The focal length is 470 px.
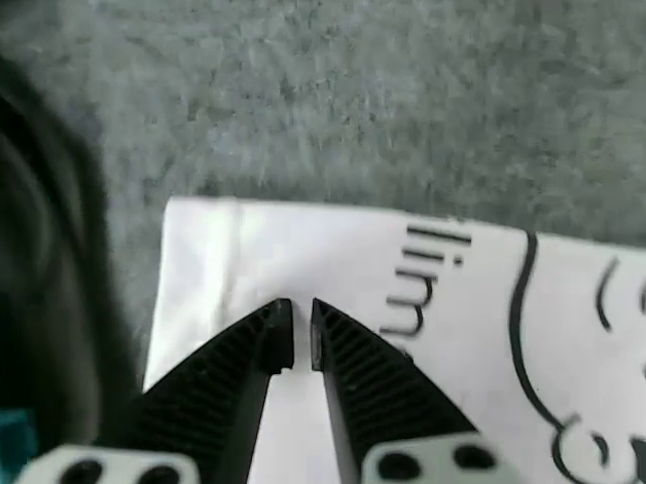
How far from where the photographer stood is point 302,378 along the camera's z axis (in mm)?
139

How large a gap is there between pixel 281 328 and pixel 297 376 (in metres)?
0.029

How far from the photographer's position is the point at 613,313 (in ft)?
0.488

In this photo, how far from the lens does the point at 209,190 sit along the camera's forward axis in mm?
135

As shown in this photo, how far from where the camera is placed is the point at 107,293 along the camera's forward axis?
0.442ft

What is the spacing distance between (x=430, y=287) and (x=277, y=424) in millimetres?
61

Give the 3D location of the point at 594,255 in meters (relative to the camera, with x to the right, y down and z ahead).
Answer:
(0.083, 0.004, 0.146)

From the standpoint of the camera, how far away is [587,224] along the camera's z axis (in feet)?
0.477

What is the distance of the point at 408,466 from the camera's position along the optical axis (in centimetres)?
7.5

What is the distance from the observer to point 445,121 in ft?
0.456

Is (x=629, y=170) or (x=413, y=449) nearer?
(x=413, y=449)

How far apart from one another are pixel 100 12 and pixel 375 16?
81 millimetres

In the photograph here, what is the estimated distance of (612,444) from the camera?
151 millimetres

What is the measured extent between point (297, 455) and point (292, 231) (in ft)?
0.223

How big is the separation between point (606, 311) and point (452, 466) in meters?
0.103

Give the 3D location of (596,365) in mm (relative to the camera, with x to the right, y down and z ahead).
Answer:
(85, 38, 149)

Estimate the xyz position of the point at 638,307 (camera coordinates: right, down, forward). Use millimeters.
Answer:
(98, 20, 148)

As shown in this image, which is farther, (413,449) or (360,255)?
(360,255)

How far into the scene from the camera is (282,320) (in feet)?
0.387

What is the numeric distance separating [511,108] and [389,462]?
0.109 meters

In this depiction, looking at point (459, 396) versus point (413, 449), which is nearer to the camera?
point (413, 449)
